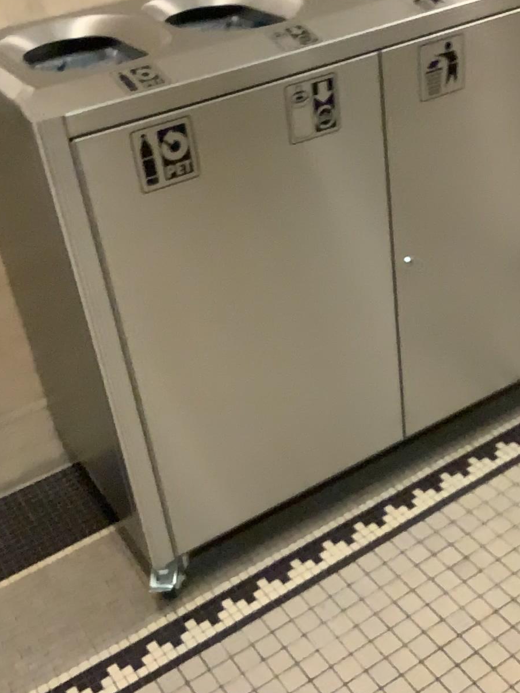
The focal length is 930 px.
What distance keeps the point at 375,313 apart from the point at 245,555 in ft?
1.88

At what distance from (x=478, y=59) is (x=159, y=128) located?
0.65m

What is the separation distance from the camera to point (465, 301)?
1.94 metres

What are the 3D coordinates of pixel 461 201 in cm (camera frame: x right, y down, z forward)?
(40, -29, 181)

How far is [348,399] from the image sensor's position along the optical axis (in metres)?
1.84

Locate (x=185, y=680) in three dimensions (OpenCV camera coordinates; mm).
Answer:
(-134, 602, 1708)

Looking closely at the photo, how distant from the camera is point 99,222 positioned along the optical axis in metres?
1.41

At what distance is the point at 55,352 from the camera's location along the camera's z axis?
2.13 metres

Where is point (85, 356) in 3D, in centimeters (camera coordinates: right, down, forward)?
(-40, 2, 215)

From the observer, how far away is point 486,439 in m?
2.14

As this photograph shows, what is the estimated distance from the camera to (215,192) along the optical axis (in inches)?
58.6

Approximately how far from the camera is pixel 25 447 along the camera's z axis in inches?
86.9

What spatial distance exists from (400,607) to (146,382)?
66 centimetres

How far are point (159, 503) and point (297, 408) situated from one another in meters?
0.31

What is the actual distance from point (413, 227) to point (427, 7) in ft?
1.36

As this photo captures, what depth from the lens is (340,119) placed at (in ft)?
5.07

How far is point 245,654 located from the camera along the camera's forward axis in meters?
1.74

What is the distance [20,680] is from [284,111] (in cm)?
114
